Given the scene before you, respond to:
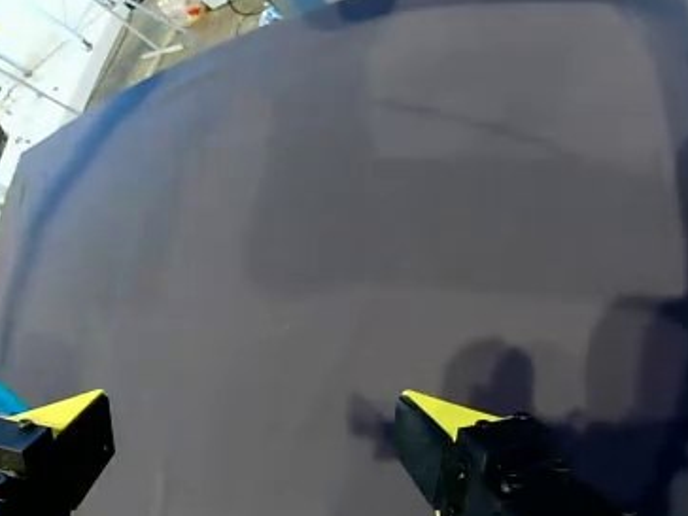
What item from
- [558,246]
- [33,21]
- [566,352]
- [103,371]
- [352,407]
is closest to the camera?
[566,352]

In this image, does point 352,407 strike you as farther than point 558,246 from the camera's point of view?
Yes

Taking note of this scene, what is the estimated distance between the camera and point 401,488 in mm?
280

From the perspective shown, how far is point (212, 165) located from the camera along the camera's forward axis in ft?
1.54

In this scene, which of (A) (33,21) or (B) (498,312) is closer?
(B) (498,312)

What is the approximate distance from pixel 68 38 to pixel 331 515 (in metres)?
3.98

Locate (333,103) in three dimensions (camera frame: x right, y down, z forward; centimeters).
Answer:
(-0.7, -17.0, 42.0)

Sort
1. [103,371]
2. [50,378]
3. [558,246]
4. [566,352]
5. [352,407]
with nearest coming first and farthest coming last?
[566,352] < [558,246] < [352,407] < [103,371] < [50,378]

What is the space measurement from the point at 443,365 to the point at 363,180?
0.18 metres

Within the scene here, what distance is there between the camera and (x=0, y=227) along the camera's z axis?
2.581 feet

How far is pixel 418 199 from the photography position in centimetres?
34.9

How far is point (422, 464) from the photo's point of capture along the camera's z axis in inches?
3.59

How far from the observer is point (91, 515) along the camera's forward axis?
0.38 metres

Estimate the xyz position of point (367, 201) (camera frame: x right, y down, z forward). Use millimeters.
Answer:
(23, -52, 370)

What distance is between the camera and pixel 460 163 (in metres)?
0.34

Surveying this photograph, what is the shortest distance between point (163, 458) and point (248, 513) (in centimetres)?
12.5

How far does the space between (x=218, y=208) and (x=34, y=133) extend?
334.5 cm

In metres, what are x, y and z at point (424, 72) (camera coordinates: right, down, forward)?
(0.092, -0.191, 0.385)

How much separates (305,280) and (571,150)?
0.28m

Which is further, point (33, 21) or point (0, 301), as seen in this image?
point (33, 21)

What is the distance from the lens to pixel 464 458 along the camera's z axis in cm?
7.5

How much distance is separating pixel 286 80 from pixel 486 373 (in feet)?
1.30

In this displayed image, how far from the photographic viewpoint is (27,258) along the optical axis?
643 millimetres
